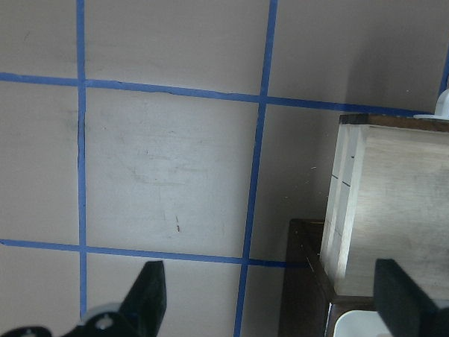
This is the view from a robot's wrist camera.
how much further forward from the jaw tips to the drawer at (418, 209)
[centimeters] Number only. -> 21.5
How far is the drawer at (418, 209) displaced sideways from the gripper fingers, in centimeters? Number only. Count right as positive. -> 17.0
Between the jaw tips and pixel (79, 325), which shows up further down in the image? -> pixel (79, 325)
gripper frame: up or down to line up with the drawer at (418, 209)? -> down
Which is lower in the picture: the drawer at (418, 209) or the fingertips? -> the fingertips
